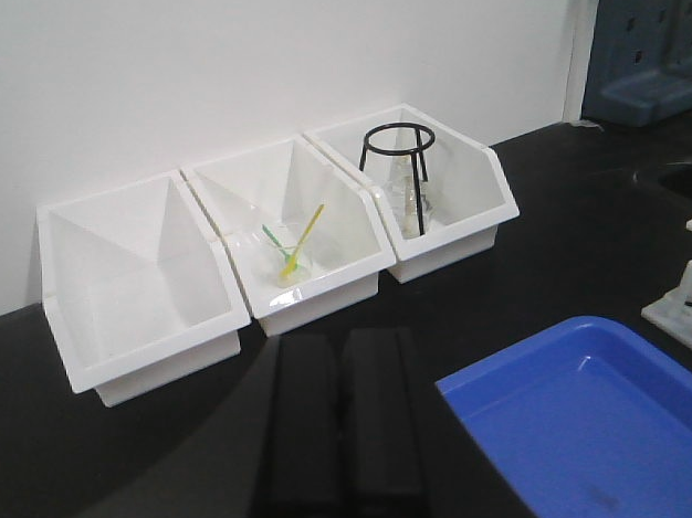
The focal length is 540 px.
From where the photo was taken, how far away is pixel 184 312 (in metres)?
0.602

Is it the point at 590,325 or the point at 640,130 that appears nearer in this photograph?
the point at 590,325

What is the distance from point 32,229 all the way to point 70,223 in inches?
1.58

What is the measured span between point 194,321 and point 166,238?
13.3 cm

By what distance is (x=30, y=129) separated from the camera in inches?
21.73

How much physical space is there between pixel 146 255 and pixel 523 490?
1.591ft

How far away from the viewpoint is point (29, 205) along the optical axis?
58.9 cm

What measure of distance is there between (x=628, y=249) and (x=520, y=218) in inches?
5.03

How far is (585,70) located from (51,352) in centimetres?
84.8

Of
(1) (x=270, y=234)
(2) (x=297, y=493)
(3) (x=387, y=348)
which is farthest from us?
(1) (x=270, y=234)

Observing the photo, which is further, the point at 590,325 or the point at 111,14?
the point at 111,14

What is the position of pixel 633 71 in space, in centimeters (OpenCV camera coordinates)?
(47.5, -31.1, 90.5)

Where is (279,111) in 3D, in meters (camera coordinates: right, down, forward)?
(-0.083, -0.185, 0.671)

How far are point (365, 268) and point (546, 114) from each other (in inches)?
20.93

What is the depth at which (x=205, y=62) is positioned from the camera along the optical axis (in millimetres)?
600

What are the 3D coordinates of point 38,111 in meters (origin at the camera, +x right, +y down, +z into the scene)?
(-0.312, -0.150, 0.547)

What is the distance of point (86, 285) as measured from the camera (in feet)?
2.057

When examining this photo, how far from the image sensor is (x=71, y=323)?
48.8 cm

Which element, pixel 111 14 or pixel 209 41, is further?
pixel 209 41

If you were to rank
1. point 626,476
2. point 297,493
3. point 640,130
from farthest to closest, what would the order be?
1. point 640,130
2. point 626,476
3. point 297,493

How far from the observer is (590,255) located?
2.074 ft

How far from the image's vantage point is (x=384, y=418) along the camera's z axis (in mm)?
94

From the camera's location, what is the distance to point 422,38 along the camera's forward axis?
0.718 meters
